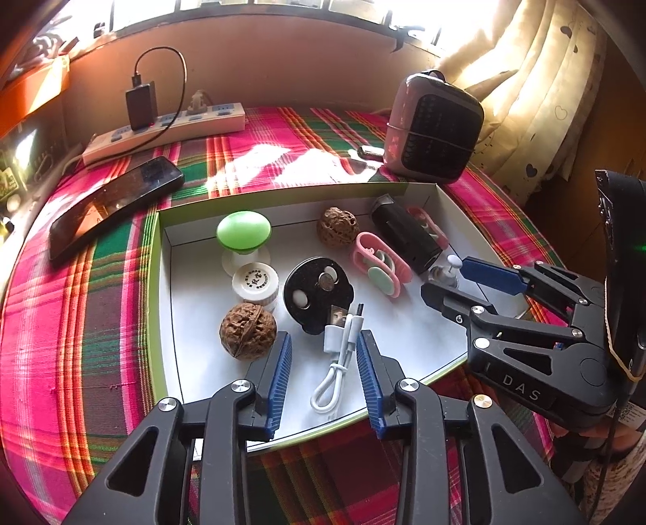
If the wrist rolled 180 degrees so the camera is upside down, would the pink clip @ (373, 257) show up to the right or left of the white cap @ (256, 283)? Format: JSON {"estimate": "left"}
If this photo were flipped horizontally, which side of the pink clip would the white cap @ (256, 283) appear on, right or left? Format: JSON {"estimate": "right"}
